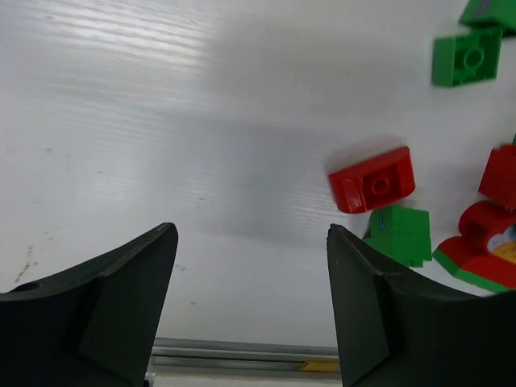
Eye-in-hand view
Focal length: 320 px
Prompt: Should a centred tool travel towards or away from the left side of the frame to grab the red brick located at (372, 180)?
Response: away from

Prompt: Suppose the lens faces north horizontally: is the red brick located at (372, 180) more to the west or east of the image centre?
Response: east

